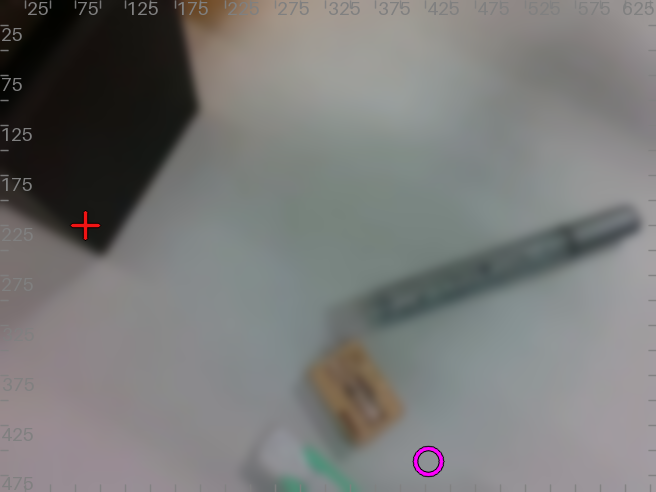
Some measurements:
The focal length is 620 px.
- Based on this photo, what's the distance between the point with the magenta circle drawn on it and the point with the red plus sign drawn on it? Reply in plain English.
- About 14.6 centimetres.
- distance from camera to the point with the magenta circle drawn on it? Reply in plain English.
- I'd estimate 23.0 centimetres.
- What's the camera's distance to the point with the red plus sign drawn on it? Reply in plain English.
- I'd say 20.3 centimetres.
